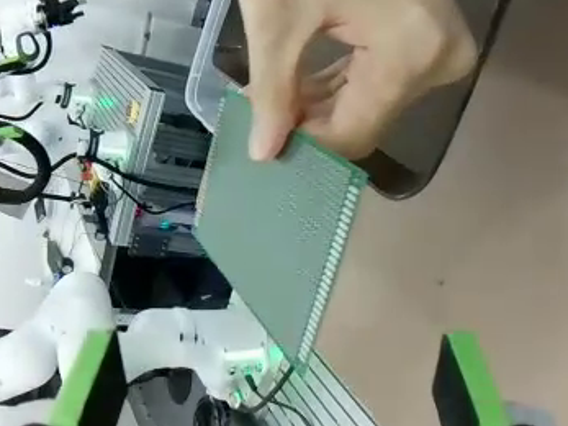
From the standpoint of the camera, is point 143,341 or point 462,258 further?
point 143,341

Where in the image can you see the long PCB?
(280, 230)

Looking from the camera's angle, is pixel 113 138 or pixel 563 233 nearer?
pixel 563 233

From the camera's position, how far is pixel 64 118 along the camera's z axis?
8.037 feet

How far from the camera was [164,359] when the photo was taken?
1.010 meters

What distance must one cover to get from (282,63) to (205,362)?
89.9cm

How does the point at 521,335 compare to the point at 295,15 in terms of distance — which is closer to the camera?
the point at 295,15

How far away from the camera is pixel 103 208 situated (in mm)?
2107

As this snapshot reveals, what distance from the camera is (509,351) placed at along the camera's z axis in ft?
1.670

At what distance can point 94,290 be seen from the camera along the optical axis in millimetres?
993

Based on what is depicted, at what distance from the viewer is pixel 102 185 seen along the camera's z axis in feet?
6.848

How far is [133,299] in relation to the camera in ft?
9.046

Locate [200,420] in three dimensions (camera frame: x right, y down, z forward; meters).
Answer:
(-0.184, 0.464, 1.250)

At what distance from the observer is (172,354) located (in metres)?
1.018

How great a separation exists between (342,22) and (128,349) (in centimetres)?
84.9

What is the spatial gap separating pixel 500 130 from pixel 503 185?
5.5cm

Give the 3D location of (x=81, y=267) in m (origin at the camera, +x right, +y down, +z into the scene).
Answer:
(-0.782, 0.217, 2.172)

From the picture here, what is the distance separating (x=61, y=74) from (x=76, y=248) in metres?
1.193
